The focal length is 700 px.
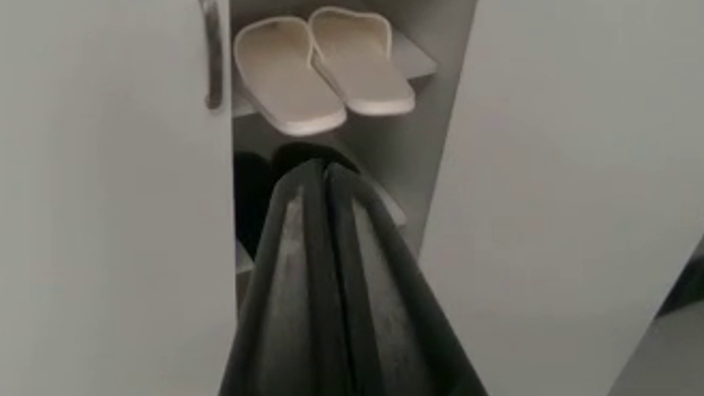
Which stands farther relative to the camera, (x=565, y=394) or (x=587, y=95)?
(x=565, y=394)

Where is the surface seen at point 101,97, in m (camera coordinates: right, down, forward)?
(-0.194, -0.078, 0.524)

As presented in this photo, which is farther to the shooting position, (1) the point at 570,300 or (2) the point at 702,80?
(1) the point at 570,300

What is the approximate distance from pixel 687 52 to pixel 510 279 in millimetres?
329

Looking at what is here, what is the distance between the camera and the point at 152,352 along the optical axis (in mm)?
742

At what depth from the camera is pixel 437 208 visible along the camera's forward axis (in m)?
0.834

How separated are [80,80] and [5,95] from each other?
55 mm

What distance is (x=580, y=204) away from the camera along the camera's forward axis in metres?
0.771

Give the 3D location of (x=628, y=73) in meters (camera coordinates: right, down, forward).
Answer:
(0.247, -0.112, 0.671)

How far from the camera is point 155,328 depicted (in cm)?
71.9

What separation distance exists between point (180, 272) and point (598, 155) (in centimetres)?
43.2

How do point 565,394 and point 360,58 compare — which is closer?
point 360,58

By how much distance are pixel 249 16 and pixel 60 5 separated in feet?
1.295

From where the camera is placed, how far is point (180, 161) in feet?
1.970

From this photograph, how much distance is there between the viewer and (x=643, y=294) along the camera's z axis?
814 millimetres

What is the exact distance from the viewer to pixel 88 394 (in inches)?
28.84

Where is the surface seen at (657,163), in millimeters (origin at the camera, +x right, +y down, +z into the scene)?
(291, -33, 716)

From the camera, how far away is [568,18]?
65.9cm

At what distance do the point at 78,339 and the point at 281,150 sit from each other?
0.397 meters

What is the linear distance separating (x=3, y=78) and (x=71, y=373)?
0.354 m

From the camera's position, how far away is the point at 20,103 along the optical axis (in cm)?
49.2
